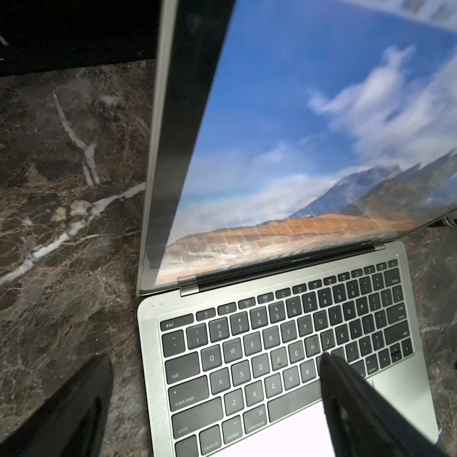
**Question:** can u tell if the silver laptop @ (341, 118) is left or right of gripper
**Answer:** right

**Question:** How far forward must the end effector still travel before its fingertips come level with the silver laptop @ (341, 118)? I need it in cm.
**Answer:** 2

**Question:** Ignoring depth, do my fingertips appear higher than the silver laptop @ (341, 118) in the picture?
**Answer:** no

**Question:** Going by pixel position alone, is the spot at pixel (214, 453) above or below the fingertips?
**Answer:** below

